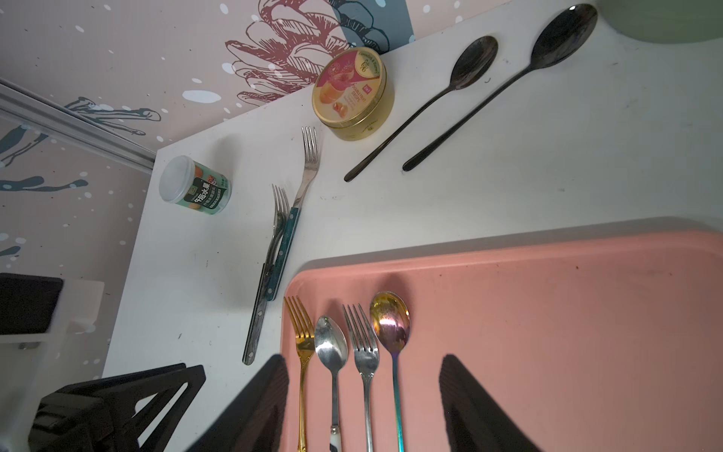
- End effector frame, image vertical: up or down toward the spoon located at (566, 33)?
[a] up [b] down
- a
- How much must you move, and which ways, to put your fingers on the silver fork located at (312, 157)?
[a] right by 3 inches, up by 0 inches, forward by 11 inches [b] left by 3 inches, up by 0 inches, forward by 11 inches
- b
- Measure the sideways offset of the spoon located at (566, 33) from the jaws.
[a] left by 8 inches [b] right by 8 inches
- b
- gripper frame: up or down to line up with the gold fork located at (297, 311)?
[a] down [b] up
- a
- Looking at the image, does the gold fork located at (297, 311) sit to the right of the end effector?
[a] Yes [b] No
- b
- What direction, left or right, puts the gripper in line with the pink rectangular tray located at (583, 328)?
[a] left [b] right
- b
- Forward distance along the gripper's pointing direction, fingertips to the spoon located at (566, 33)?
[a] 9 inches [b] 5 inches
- a
